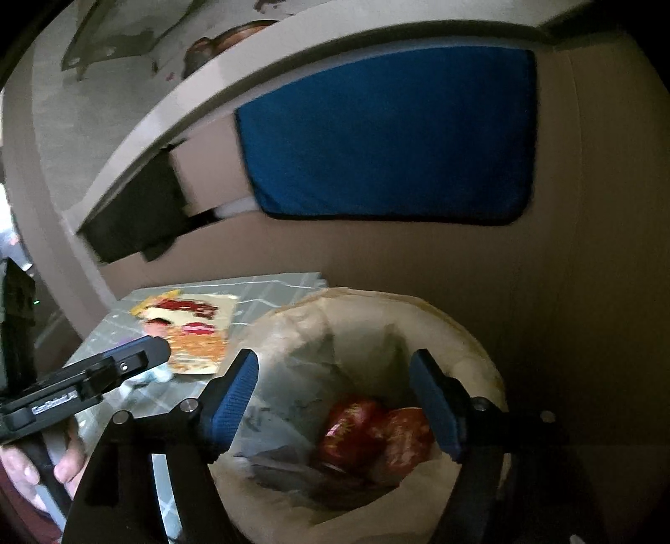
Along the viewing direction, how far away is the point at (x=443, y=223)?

It's 0.293 meters away.

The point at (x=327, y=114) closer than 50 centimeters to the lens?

Yes

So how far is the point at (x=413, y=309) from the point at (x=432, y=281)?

Roughly 0.138 meters.

